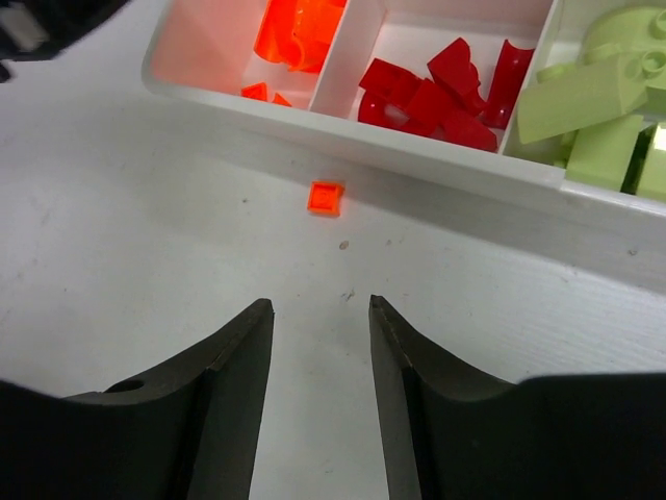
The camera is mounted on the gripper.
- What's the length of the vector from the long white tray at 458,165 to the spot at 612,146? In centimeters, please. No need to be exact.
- 6 cm
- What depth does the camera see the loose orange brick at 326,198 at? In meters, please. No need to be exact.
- 0.22 m
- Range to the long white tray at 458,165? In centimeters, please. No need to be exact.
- 14 cm
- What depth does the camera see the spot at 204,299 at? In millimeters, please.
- 248 mm
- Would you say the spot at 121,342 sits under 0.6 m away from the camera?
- yep
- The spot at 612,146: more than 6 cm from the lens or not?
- yep
